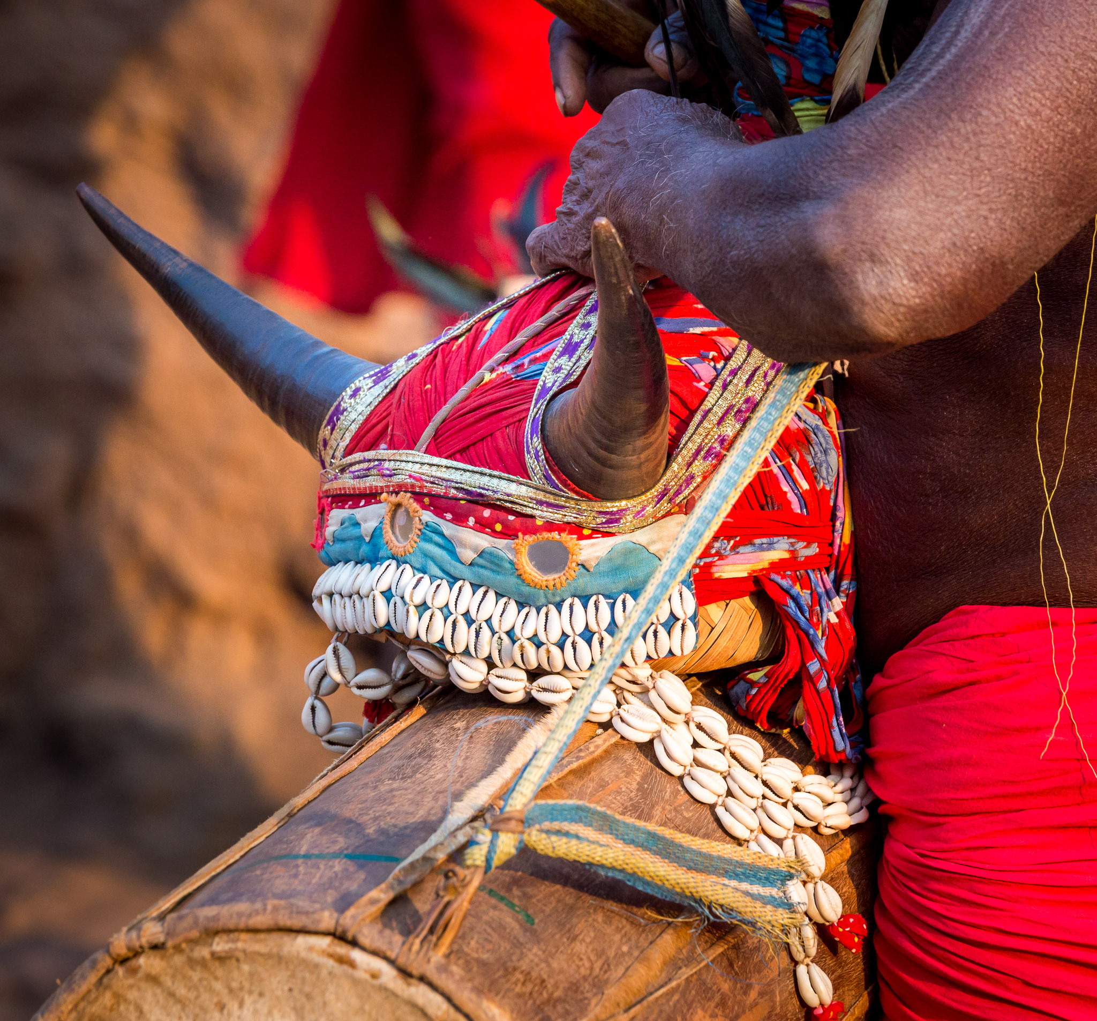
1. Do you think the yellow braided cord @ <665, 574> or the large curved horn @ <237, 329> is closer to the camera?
yellow braided cord
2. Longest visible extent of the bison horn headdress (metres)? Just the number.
0.513
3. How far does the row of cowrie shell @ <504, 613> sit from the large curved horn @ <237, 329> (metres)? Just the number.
0.286
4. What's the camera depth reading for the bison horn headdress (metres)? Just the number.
0.699
